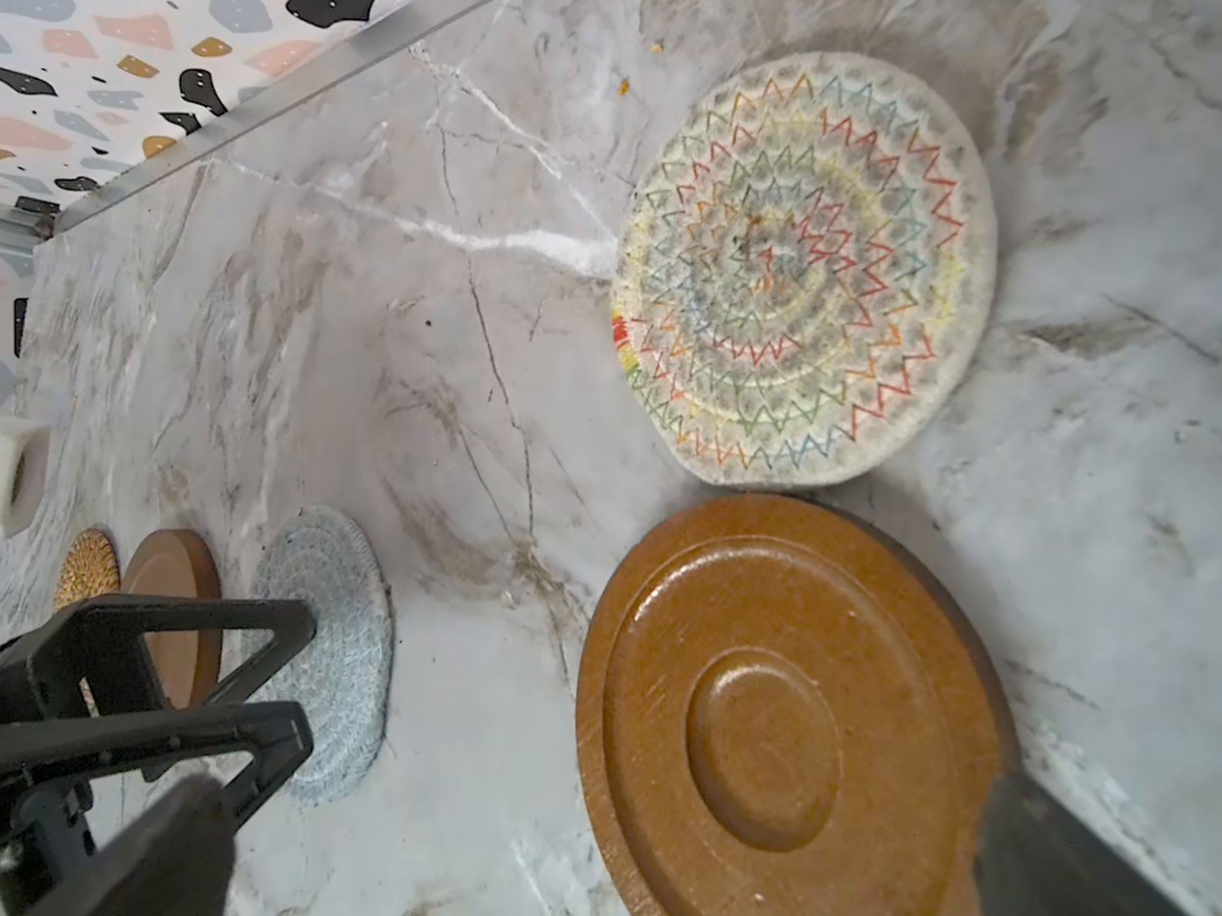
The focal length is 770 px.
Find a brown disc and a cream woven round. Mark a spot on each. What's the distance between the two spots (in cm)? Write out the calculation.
Brown disc: at (784, 698), depth ≈ 18.2 cm
Cream woven round: at (806, 250), depth ≈ 19.6 cm
Gap across the image ≈ 10.2 cm
Depth gap = 19.6 − 18.2 = 1.4 cm
Distance = √(gap across the image² + depth gap²) = √(10.2² + 1.4²) = 10.3 cm
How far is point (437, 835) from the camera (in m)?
0.25
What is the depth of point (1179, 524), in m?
0.14
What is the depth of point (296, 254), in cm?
37.5
